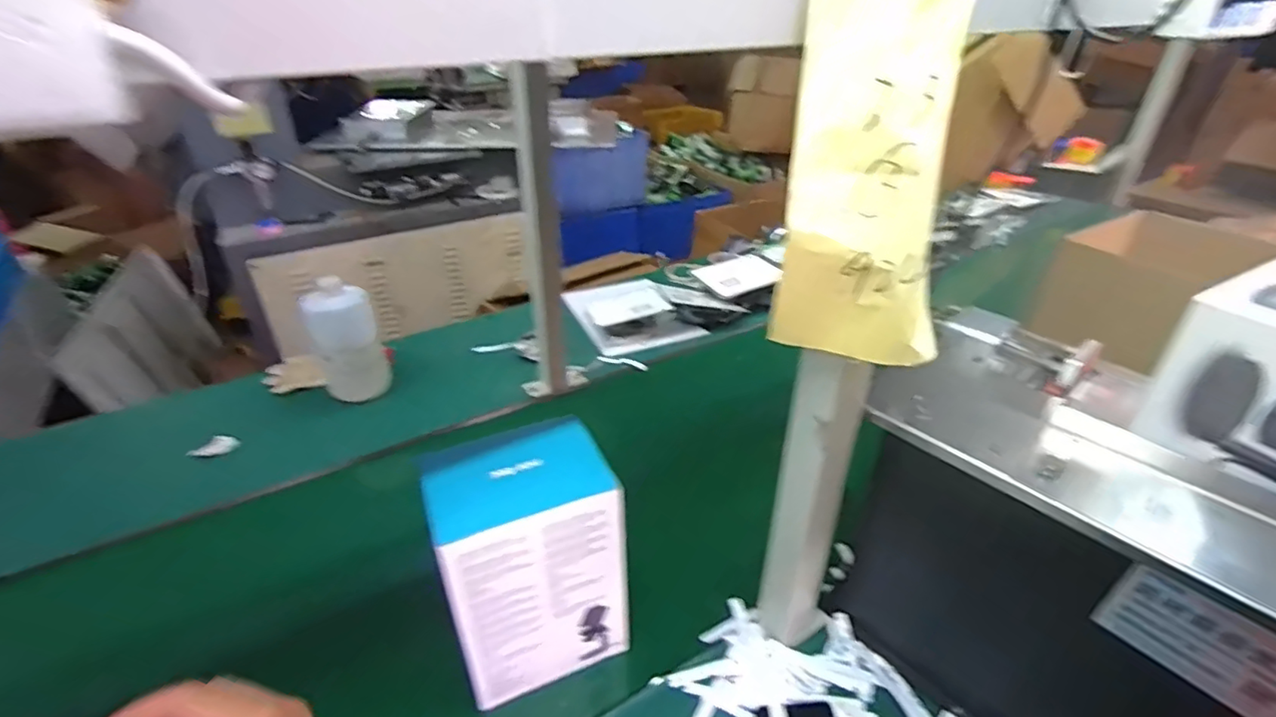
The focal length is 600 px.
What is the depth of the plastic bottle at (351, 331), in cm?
98.4
